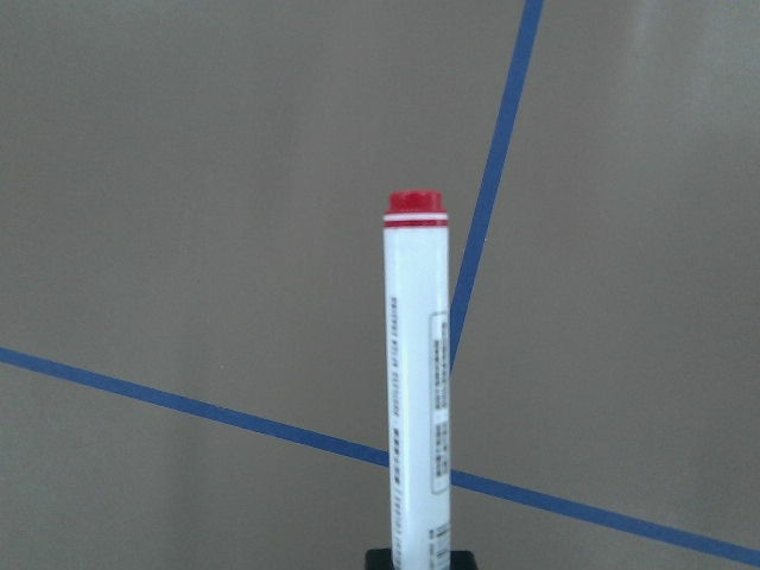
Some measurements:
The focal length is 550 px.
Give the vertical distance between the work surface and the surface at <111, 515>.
About 0 centimeters.

